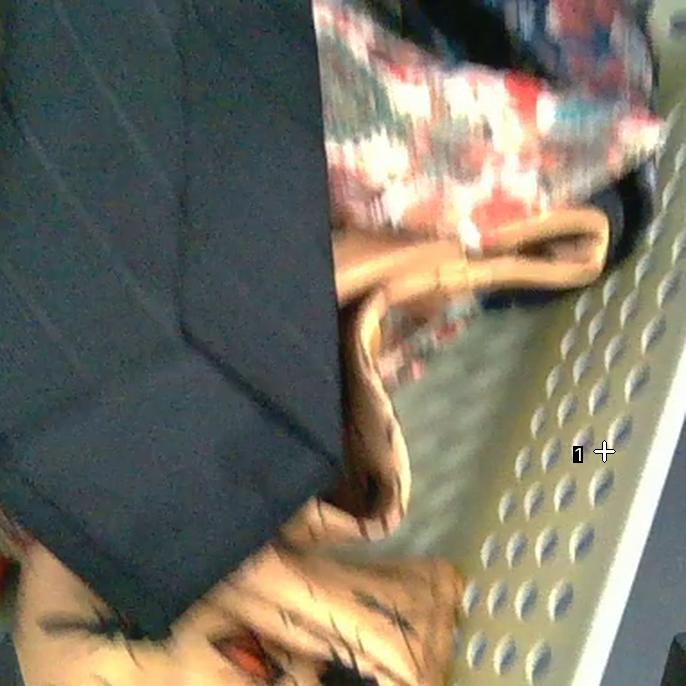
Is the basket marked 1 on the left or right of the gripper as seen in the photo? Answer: Looks like right.
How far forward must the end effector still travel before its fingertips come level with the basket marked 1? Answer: 0.090 m forward.
